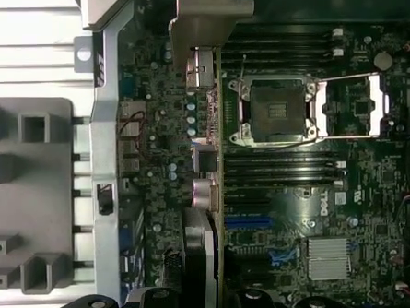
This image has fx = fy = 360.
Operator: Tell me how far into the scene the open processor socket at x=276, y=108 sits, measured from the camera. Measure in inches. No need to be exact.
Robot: 15 inches or so.
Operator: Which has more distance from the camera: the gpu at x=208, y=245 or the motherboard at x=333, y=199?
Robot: Probably the motherboard.
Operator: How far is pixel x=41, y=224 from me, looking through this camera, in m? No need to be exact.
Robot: Depth: 0.38 meters.
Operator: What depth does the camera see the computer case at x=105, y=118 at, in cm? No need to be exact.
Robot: 23 centimeters from the camera.
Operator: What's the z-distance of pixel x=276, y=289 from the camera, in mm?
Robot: Pixel x=276, y=289 sits about 394 millimeters away.
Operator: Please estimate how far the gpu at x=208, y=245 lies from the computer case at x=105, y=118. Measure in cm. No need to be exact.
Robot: It's about 13 centimeters.
